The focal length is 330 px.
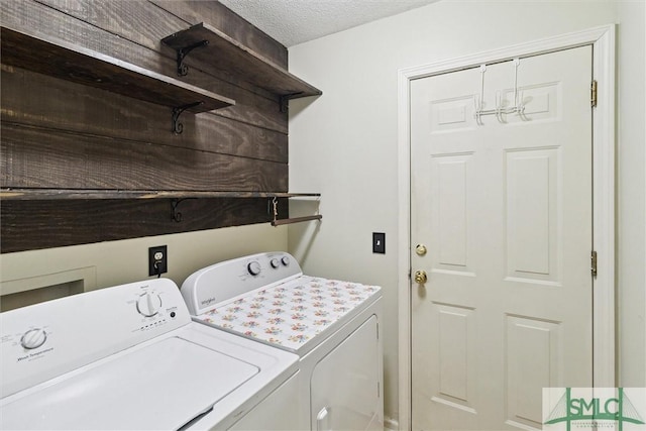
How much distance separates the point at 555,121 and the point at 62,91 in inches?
79.3

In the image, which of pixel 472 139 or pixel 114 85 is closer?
pixel 114 85

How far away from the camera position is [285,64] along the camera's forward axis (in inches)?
86.5

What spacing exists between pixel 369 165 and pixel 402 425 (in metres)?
1.52

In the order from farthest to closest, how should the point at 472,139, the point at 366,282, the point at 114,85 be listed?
the point at 366,282
the point at 472,139
the point at 114,85

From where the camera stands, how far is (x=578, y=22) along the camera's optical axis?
144 cm

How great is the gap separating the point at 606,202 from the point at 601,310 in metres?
0.47

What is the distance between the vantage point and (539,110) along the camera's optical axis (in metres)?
1.54

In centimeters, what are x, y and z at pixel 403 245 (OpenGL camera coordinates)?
(45, -17, -185)

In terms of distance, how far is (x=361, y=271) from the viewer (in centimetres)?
201

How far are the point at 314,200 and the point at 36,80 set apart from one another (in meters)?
1.43

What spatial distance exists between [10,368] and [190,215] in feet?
2.85

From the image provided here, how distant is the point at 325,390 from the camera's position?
1.19 m

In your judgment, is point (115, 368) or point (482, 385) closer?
point (115, 368)

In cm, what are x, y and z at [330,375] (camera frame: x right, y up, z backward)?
(3, -60, -122)

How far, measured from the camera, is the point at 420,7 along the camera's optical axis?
178cm

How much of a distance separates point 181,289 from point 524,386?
5.59 feet

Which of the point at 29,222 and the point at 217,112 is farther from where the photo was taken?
the point at 217,112

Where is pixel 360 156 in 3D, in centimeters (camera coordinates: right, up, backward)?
(23, 35, -197)

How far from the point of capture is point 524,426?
162 centimetres

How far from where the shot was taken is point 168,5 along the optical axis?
4.82 feet

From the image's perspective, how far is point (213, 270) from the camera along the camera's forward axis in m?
1.46

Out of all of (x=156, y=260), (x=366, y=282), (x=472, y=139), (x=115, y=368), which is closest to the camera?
(x=115, y=368)
